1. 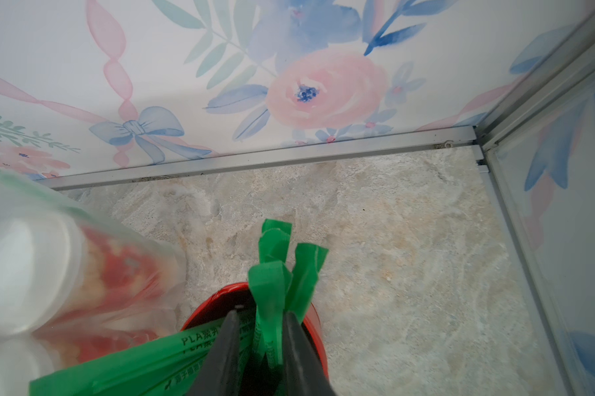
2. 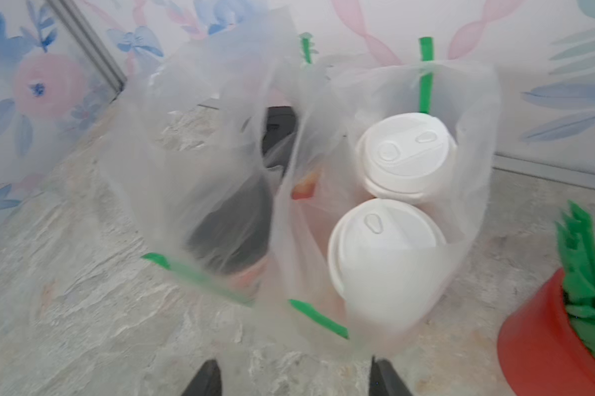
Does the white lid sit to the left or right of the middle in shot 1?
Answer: Left.
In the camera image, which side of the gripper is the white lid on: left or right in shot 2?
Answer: Right.
